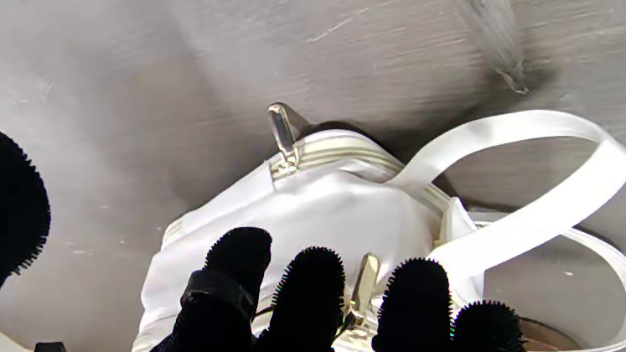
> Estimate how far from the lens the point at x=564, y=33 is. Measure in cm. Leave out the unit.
20.8
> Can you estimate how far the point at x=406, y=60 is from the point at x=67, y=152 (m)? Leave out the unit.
0.280
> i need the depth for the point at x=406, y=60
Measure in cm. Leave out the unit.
23.2
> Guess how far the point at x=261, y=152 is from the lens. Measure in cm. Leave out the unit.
30.0
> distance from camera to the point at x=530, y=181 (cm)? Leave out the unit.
26.7
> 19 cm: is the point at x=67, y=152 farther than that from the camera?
yes
